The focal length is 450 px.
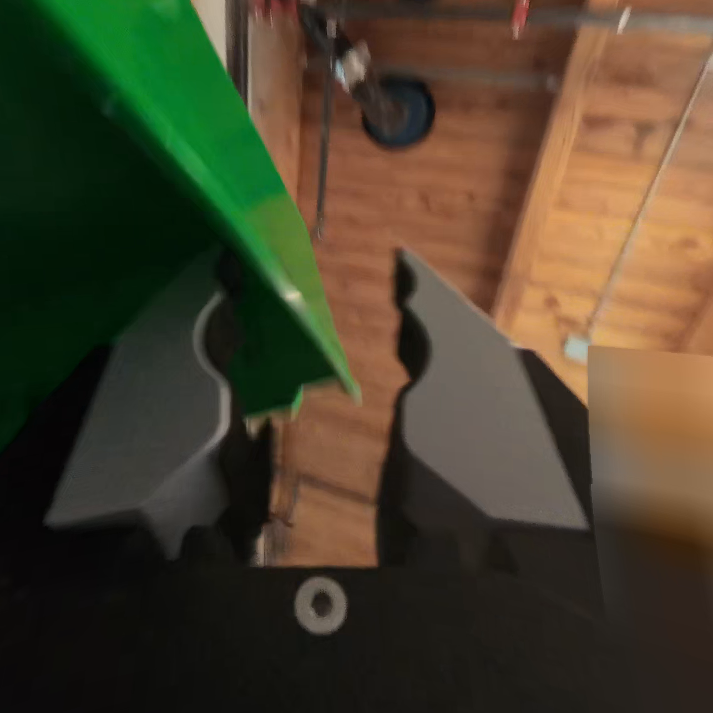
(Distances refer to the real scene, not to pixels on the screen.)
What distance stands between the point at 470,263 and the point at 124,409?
2332 mm

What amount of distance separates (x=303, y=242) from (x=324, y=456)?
3.240 m

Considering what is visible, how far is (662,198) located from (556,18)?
98.3 cm

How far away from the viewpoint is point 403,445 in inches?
3.00

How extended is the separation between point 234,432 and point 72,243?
17.6cm

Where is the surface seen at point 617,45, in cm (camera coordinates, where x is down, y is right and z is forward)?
(-119.3, 99.1, 165.9)

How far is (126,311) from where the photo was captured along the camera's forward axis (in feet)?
0.729

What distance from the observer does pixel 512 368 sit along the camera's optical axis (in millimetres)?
92

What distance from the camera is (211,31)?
1450 mm

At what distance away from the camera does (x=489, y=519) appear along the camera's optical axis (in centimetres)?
6.8

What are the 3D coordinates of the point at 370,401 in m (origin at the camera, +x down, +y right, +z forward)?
(0.271, 0.071, 2.928)

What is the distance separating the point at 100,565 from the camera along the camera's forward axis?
58 millimetres

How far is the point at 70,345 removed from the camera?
0.213 meters

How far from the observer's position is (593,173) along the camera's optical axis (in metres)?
1.924

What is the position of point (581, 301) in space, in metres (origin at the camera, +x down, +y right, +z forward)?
(-0.283, 1.065, 2.242)

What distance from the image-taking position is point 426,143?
2.009 meters
